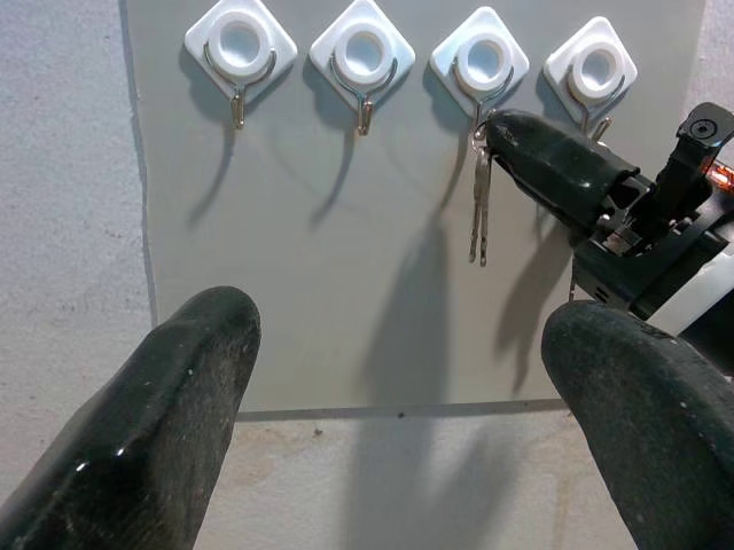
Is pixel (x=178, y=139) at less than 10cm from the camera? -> No.
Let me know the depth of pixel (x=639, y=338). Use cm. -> 7cm.
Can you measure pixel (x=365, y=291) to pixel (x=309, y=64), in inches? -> 5in.
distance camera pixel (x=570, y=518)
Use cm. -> 33cm.
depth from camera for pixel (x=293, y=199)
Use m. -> 0.25m.
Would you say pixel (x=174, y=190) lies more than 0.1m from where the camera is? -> Yes.
